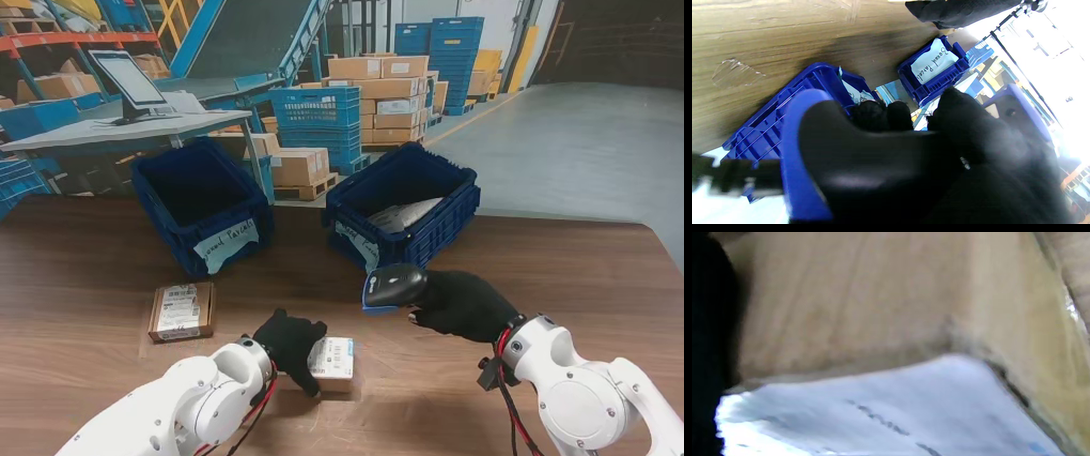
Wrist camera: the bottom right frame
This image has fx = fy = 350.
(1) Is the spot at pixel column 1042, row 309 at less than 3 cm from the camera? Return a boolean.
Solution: false
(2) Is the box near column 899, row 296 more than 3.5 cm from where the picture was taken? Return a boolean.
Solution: true
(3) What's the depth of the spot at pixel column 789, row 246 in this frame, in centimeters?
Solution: approximately 8.0 cm
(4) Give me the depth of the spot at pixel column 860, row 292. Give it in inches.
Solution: approximately 2.3 in
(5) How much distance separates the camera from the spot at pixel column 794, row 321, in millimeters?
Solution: approximately 67 mm
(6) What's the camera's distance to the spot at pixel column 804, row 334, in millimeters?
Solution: approximately 64 mm
